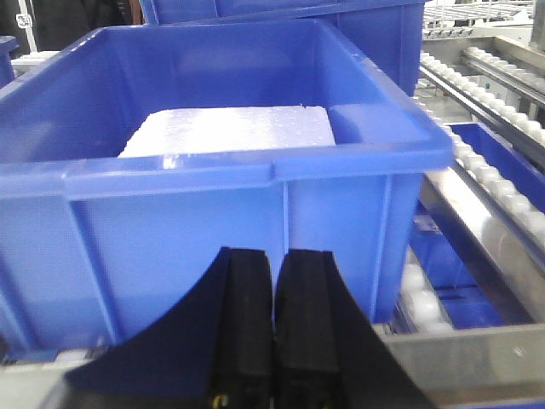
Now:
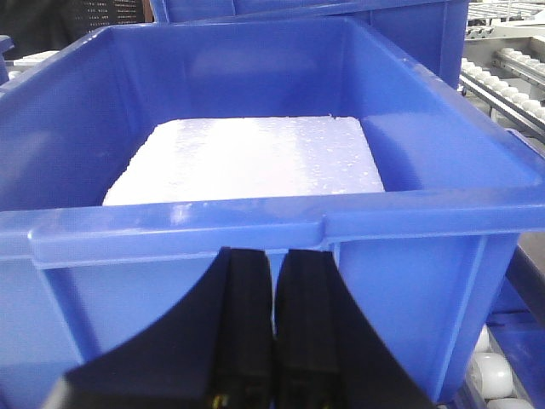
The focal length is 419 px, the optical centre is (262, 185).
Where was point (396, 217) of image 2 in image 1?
[325, 162]
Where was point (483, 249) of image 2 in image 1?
[390, 185]
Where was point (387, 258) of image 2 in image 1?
[324, 197]
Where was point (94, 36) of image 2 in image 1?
[93, 36]
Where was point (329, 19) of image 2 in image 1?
[300, 20]
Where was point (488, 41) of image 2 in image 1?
[455, 40]
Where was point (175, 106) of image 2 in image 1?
[165, 100]
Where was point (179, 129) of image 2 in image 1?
[168, 117]
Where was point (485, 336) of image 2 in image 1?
[420, 277]
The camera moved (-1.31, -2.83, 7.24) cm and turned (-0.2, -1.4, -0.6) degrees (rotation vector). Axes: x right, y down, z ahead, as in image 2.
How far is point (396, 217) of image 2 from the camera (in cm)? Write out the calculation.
Match in image 1: (325, 162)
Lens distortion: small
With the camera's turn undone = (325, 162) rotated by (0.2, 1.4, 0.6) degrees = (336, 161)
Shift in x = 336 - 396 = -60 px
Pixels from centre = 336 - 262 = 74 px
Depth = (focal length * move right - pixels from centre * move ahead) / shift = (419 * (-1.31) - 74 * 7.24) / (-60) = (-548.89 - 535.76) / (-60) = -1084.65 / (-60) = 18.1 cm
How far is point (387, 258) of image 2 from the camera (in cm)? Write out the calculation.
Match in image 1: (324, 197)
Lens distortion: small
With the camera's turn undone = (324, 197) rotated by (0.2, 1.4, 0.6) degrees = (334, 196)
Shift in y = 196 - 258 = -62 px
Pixels from centre = 196 - 185 = 11 px
Depth = (focal length * move down - pixels from centre * move ahead) / shift = (419 * (-2.83) - 11 * 7.24) / (-62) = (-1185.77 - 79.64) / (-62) = -1265.41 / (-62) = 20.4 cm
